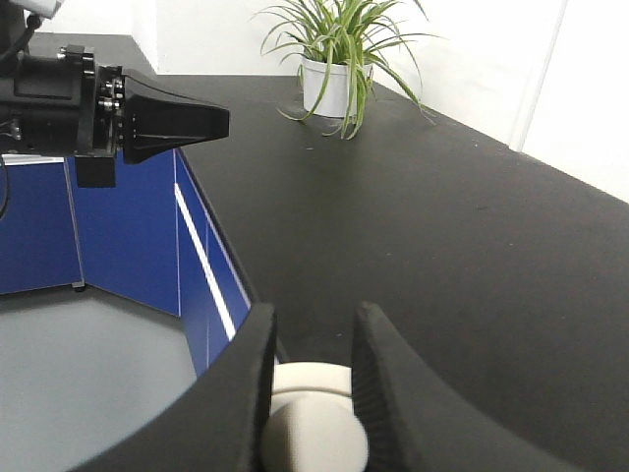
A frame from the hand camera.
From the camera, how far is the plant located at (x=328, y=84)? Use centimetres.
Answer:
~117.2cm
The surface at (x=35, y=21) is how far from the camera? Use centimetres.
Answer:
~28.7cm
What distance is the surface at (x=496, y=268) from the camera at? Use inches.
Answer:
~26.0in
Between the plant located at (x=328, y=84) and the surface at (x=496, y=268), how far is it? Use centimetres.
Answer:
~67.9cm
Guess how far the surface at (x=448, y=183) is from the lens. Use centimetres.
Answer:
~91.1cm
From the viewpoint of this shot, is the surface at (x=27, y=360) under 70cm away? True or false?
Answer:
false
